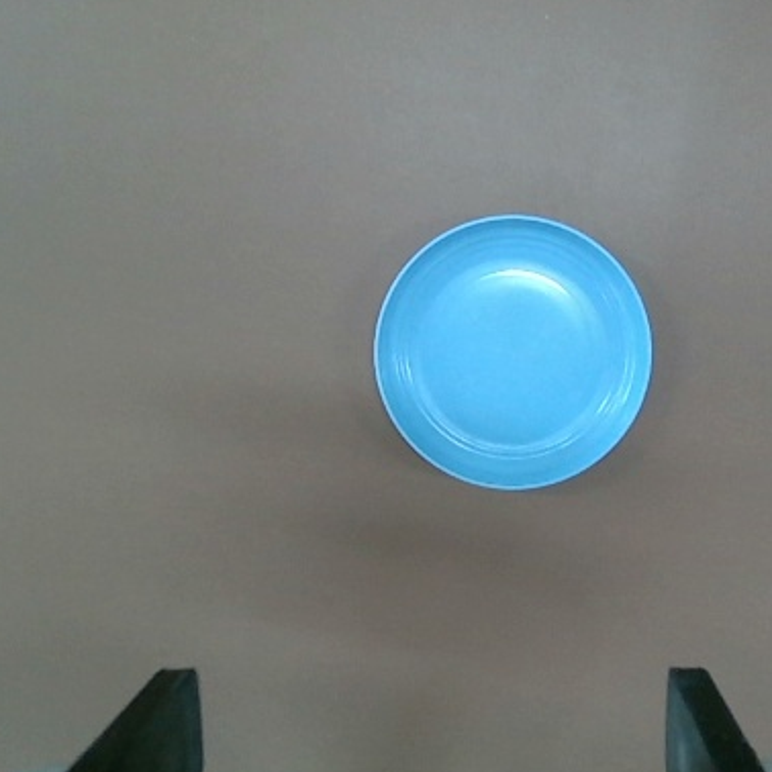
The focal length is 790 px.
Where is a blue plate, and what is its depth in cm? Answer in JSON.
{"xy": [513, 338], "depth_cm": 58.0}
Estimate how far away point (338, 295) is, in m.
0.58
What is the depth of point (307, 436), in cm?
60.3
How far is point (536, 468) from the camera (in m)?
0.58
